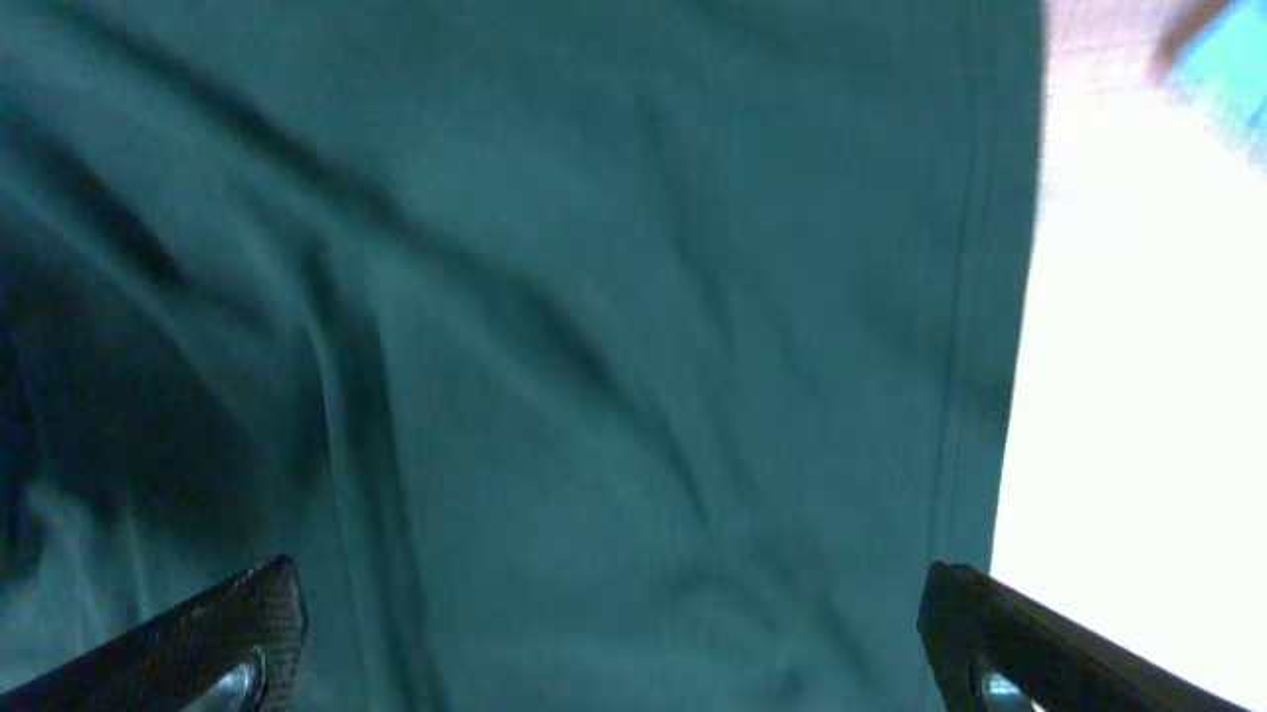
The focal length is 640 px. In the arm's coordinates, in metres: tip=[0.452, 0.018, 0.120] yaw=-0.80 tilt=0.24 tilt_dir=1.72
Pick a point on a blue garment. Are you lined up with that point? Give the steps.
Blue garment: pixel (1234, 64)
Spot straight below the gripper: (703, 351)
Error right in the image ≈ 0.130 m
Error up in the image ≈ 0.085 m
Image right, in the arm's axes = (cos(yaw), sin(yaw)) = (cos(-0.80), sin(-0.80)) = (0.697, -0.717)
Image up, in the arm's axes = (-sin(yaw), cos(yaw)) = (0.717, 0.697)
Move = error right × image right + error up × image up = 0.130 × (0.697, -0.717) + 0.085 × (0.717, 0.697) = (0.152, -0.034) m
New position = tip + move = (0.452, 0.018) + (0.152, -0.034) = (0.604, -0.016) m
Distance to move = √(0.152² + (-0.034)²) = 0.156 m
Lined up (within 0.02 m)? 0.156 ≥ 0.02, so no
